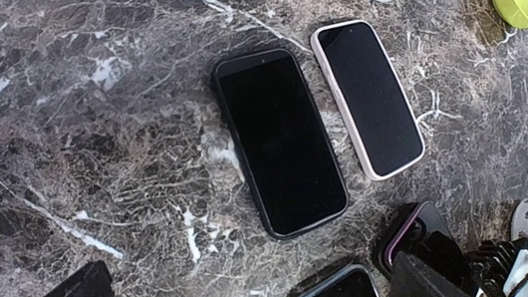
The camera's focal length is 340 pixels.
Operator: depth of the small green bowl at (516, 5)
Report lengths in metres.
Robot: About 0.393 metres
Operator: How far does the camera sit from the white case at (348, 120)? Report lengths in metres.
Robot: About 0.291 metres
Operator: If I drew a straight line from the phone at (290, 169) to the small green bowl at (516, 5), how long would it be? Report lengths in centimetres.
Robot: About 45.0 centimetres
